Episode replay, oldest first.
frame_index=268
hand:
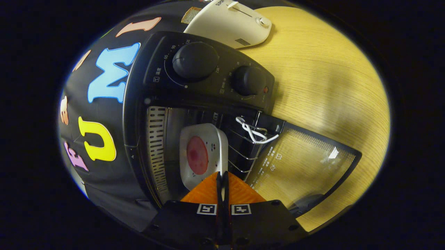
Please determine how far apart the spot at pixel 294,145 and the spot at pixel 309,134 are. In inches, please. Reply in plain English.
Somewhere around 1.1in.

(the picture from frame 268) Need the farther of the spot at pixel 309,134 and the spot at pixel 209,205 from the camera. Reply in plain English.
The spot at pixel 309,134 sits farther back.

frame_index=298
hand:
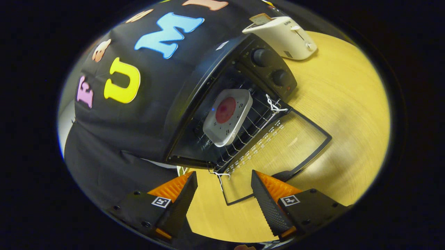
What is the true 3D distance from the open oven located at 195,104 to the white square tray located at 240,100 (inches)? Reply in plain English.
Best guess: 5.2in.

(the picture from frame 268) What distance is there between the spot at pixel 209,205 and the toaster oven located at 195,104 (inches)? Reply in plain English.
It's about 3.9in.

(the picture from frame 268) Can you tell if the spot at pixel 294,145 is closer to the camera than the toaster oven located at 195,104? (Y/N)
N.

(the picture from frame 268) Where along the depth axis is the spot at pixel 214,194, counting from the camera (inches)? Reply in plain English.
Somewhere near 3.4in.

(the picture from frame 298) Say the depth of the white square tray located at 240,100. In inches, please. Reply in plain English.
I'd estimate 10.4in.

